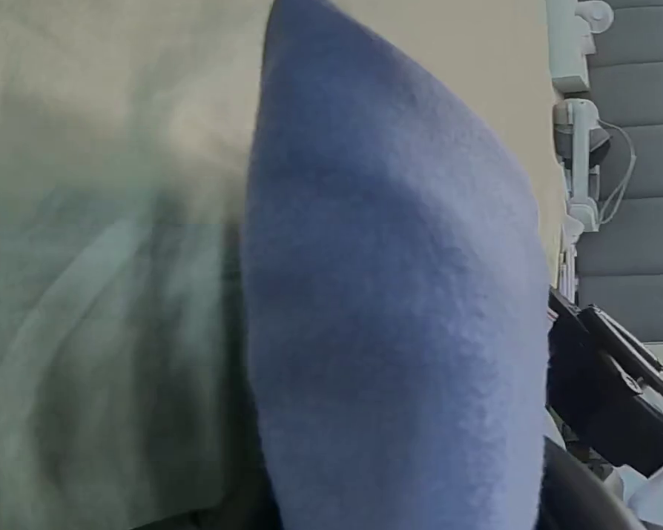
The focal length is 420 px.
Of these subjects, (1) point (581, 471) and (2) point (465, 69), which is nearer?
(1) point (581, 471)

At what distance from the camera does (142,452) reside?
8.4cm

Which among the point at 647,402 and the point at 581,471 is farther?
the point at 647,402

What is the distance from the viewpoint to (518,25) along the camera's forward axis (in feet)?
1.366

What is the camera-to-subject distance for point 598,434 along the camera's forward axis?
16.2cm

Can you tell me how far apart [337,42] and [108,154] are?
0.050 metres

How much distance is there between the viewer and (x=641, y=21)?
673 mm

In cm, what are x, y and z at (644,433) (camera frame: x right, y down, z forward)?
(13.7, 8.3, 14.6)

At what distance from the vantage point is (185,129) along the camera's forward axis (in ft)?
0.303

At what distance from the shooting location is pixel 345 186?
0.061 m

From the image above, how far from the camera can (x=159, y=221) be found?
0.089m

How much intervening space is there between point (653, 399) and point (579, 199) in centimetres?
59.0

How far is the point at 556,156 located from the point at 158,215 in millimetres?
736

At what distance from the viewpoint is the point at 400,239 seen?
59mm

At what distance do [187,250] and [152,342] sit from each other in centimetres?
2.2

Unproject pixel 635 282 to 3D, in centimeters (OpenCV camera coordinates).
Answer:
(61.1, 4.8, 70.1)

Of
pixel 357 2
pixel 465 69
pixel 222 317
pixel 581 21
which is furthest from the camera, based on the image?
pixel 581 21

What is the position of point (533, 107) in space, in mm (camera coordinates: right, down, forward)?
(255, -205, 472)

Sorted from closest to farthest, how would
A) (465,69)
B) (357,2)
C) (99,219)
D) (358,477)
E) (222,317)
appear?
(358,477), (99,219), (222,317), (357,2), (465,69)

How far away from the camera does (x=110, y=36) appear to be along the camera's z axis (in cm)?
7.4

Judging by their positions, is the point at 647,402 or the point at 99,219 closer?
the point at 99,219

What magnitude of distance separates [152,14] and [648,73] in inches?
39.70

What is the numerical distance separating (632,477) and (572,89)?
84.8cm
